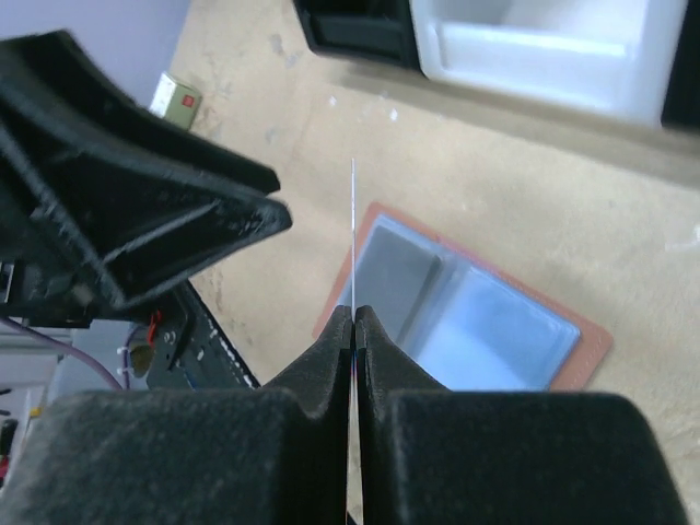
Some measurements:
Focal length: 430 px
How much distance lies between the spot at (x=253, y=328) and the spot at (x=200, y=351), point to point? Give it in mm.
~84 mm
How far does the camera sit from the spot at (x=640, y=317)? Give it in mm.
~172 mm
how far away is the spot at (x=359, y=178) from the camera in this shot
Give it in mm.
~301 mm
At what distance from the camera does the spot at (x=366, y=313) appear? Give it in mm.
~134 mm
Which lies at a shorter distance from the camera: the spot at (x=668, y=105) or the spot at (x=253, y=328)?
the spot at (x=668, y=105)
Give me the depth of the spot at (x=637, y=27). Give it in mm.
~187 mm
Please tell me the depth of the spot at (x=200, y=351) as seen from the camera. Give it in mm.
~415 mm
